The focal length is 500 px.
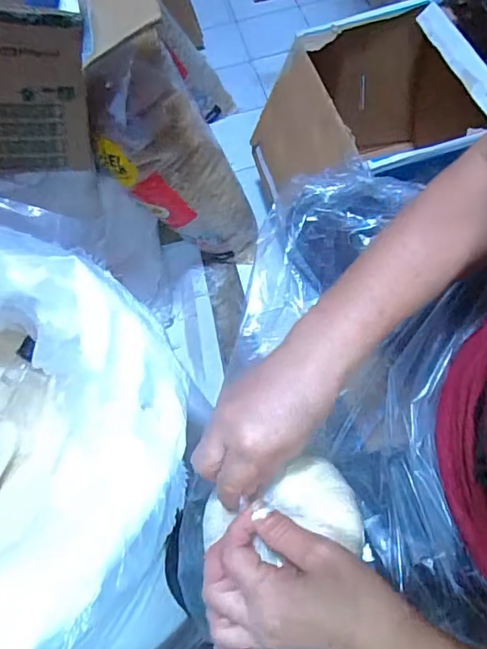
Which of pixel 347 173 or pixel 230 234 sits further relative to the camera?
pixel 230 234

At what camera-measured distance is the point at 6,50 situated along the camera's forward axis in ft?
1.784

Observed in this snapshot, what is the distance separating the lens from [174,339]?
40.86 inches

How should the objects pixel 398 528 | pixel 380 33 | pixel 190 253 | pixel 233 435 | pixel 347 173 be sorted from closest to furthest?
pixel 233 435, pixel 398 528, pixel 347 173, pixel 380 33, pixel 190 253

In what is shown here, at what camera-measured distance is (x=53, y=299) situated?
1.473ft

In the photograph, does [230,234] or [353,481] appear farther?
[230,234]

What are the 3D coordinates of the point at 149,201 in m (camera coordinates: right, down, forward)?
(-0.150, -0.212, 0.870)

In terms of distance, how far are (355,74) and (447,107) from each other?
11.22 inches

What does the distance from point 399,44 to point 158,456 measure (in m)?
0.886

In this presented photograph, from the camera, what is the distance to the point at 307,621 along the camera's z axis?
30.6cm

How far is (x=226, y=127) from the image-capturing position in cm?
127.2

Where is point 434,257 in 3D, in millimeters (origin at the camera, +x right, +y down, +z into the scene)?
(138, -49, 340)

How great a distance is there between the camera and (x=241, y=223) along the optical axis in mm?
1024

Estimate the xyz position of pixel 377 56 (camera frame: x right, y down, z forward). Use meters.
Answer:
(0.266, -0.524, 0.928)

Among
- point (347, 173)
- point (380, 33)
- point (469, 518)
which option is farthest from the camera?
point (380, 33)

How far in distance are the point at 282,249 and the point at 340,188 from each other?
9.9cm

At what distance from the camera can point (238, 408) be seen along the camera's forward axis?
0.336m

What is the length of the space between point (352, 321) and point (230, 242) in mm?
742

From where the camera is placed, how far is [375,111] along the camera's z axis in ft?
3.491

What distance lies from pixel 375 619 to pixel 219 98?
1.191 metres

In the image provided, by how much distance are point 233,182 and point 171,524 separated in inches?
29.27

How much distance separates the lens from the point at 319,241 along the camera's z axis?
1.792 ft

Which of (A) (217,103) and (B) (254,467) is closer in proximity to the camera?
(B) (254,467)
